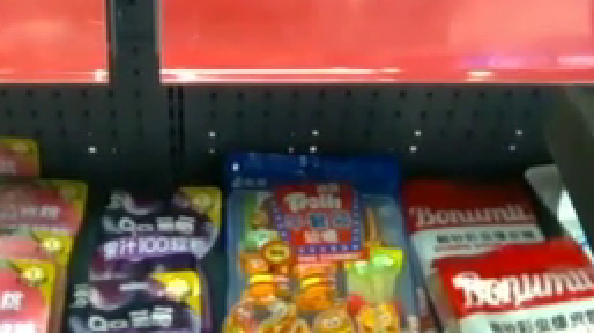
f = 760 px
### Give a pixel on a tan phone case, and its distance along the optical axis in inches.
No tan phone case visible

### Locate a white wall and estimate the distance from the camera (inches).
Not found

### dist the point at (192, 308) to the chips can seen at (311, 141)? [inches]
No chips can in view

